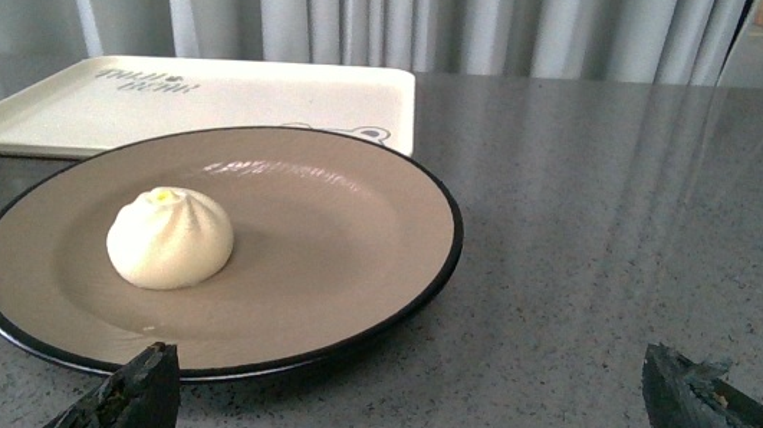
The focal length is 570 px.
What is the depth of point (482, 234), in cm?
36.3
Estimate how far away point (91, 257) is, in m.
0.277
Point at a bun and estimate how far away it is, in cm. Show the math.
Location: (168, 239)
Opposite edges: (107, 238), (233, 238)
Span in pixels = 233 - 107 = 126 px
Real span: about 5.8 cm
Distance = focal length * real span / span in pixels = 570 * 5.8 / 126 = 26.2 cm
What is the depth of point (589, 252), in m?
0.348
